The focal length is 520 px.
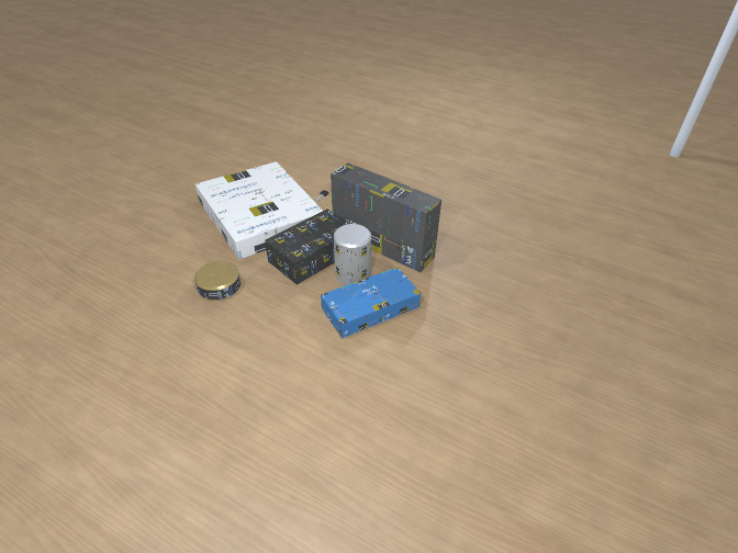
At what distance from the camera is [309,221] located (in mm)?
1128

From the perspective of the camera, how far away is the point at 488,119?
1.650 m

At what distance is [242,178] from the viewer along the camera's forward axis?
127.1cm

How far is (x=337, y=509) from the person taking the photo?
0.729 meters

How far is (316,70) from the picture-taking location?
1917 mm

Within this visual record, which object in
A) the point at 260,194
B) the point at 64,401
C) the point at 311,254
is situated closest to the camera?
the point at 64,401

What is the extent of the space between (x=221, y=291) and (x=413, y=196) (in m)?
0.419

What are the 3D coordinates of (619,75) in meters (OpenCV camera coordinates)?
(0.961, -0.773, 1.953)

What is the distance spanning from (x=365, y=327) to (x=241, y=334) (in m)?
0.229

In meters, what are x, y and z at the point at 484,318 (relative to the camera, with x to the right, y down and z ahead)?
(0.225, 0.082, 1.002)

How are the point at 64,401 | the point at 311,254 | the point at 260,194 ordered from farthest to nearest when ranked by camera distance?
the point at 260,194 → the point at 311,254 → the point at 64,401

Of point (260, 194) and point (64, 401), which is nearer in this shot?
point (64, 401)

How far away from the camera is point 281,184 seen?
4.110 feet

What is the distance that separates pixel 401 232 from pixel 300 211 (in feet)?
0.828

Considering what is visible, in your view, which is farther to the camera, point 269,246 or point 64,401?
point 269,246

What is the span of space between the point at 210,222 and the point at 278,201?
168 mm

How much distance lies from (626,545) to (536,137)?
3.889 feet

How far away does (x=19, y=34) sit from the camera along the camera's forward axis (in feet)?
6.977

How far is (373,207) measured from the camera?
1.074 metres

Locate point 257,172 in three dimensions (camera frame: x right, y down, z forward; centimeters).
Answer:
(-27.5, -25.6, 129.1)

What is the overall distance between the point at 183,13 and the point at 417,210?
6.471 feet

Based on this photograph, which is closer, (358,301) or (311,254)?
(358,301)

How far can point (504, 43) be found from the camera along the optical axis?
7.185ft
